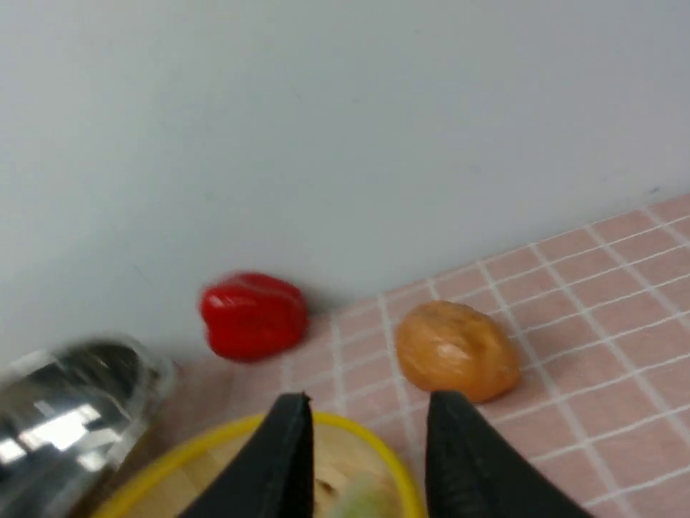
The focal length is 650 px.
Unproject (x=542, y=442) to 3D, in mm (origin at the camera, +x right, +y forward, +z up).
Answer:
(111, 367, -103)

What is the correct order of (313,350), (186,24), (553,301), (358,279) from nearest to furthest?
(553,301) < (186,24) < (313,350) < (358,279)

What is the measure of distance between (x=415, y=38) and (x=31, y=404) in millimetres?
467

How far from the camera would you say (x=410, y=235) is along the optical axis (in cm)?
59.0

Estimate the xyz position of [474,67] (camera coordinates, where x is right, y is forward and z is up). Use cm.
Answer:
(10.4, 52.6, 15.3)

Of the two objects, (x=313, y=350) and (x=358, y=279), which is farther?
(x=358, y=279)

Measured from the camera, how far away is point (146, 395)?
44.8 centimetres

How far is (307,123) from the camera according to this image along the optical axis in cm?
54.9

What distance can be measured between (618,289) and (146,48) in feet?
1.327

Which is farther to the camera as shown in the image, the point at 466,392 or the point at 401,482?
the point at 466,392

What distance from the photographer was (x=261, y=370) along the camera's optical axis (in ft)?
1.871

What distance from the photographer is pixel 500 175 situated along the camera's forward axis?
564 millimetres

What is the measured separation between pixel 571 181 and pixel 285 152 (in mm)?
247

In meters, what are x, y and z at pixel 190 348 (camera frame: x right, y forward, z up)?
(-0.153, 0.645, -0.089)

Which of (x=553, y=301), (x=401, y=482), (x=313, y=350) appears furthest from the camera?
(x=313, y=350)

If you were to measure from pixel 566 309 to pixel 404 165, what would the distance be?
7.31 inches

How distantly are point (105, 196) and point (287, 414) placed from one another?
0.524 meters

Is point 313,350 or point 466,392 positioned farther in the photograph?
point 313,350

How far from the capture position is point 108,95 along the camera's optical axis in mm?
543

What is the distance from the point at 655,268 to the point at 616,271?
0.086ft

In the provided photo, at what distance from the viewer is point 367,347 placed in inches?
20.85

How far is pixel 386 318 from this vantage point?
1.823ft

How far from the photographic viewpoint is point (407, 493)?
0.960 ft
